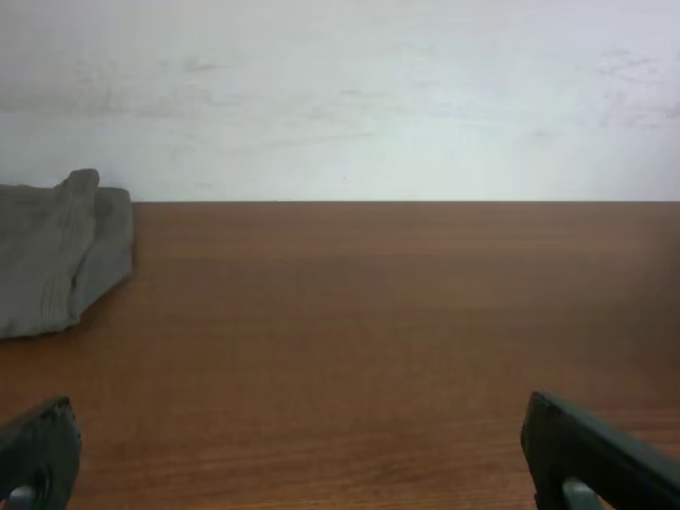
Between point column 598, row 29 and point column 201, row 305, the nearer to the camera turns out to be point column 201, row 305.
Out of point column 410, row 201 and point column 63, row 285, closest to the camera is point column 63, row 285.
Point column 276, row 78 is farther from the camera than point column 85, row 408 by twenty-five centimetres.
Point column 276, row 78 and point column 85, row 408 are forty-two centimetres apart.
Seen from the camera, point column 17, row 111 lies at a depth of fifty-one centimetres.
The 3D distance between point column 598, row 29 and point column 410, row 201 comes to thirty-one centimetres.
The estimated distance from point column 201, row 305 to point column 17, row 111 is thirty-five centimetres.
